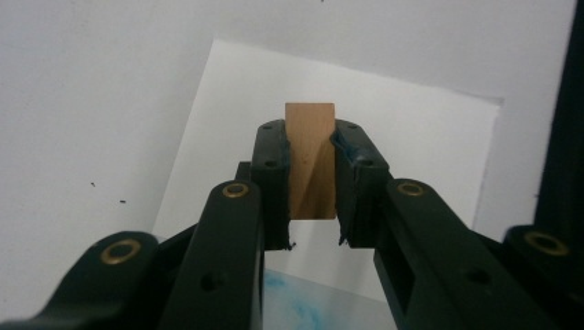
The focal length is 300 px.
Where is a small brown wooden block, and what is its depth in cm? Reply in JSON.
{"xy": [310, 156], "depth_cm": 10.4}
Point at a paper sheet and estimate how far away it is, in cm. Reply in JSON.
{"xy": [426, 145], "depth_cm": 14.5}
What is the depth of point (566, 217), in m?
0.137
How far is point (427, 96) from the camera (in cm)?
14.7
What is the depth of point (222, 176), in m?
0.148
